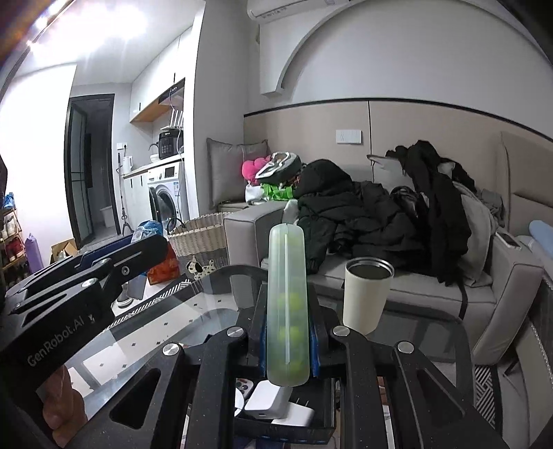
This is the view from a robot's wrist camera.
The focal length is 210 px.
> Check if the cream tumbler at column 366, row 293 is closer to camera than the translucent green case at column 287, row 304. (Y/N)
N
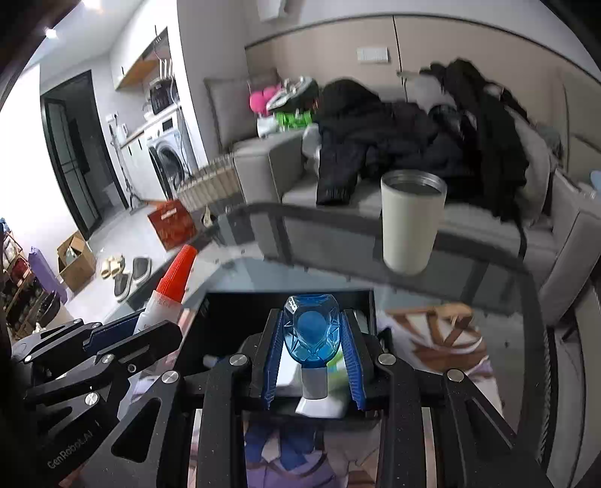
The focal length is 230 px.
> Check if pixel column 209, row 209 is closer to camera than pixel column 357, row 185. (Y/N)
N
